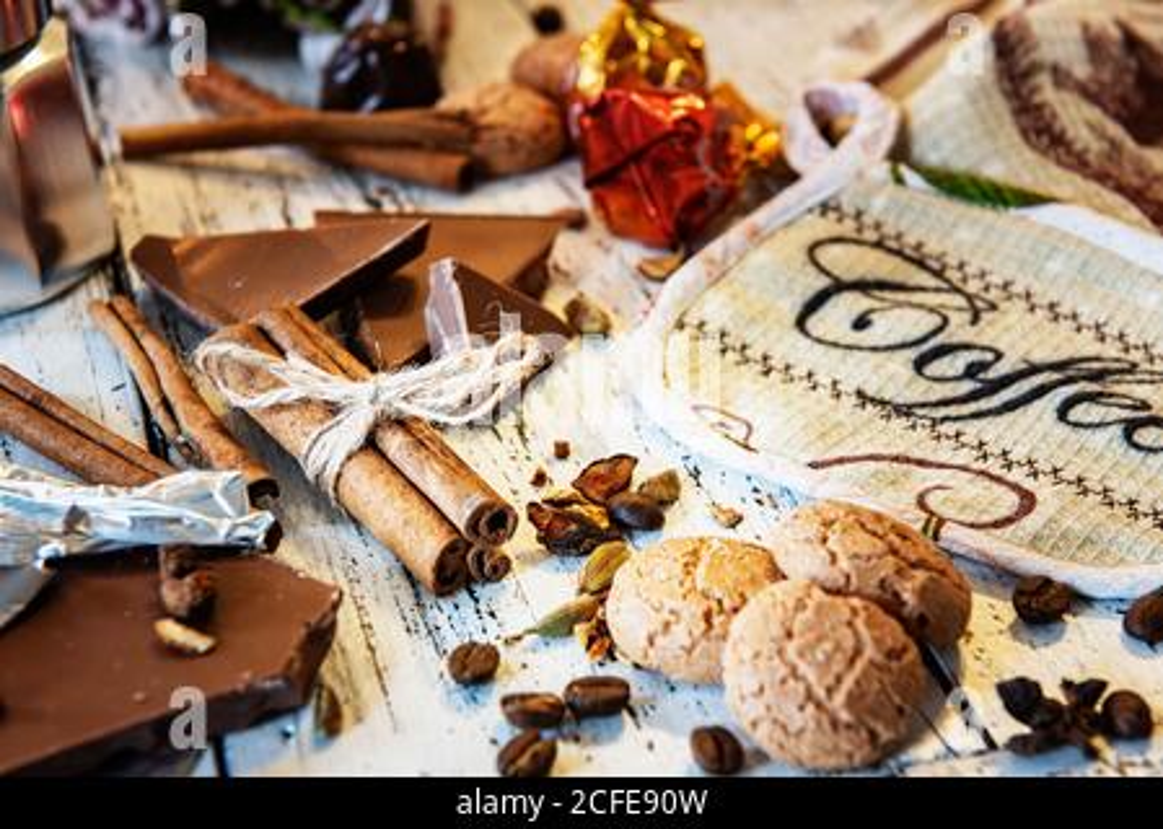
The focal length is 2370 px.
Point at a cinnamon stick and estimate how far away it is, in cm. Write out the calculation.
Location: (304, 130)
Endpoints: (123, 138), (470, 125)
Apparent size = √((470 − 123)² + (138 − 125)²) = 347 px
Physical size ≈ 8.8 cm
Depth = focal length × physical size / apparent size = 2370 × 8.8 / 347 = 60.1 cm
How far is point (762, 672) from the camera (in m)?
0.436
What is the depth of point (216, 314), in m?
0.527
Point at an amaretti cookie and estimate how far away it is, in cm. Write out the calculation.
Location: (822, 677)
Endpoints: (731, 628), (915, 724)
Apparent size = √((915 − 731)² + (724 − 628)²) = 208 px
Physical size ≈ 3.8 cm
Depth = focal length × physical size / apparent size = 2370 × 3.8 / 208 = 43.3 cm
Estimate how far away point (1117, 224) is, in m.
0.544
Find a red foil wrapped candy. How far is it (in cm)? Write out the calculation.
Location: (656, 161)
Endpoints: (586, 104), (716, 213)
Apparent size = √((716 − 586)² + (213 − 104)²) = 170 px
Physical size ≈ 4.1 cm
Depth = focal length × physical size / apparent size = 2370 × 4.1 / 170 = 57.2 cm
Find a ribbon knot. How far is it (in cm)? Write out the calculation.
Location: (379, 395)
Endpoints: (229, 402), (545, 358)
Apparent size = √((545 − 229)² + (402 − 358)²) = 319 px
Physical size ≈ 6.7 cm
Depth = focal length × physical size / apparent size = 2370 × 6.7 / 319 = 49.8 cm
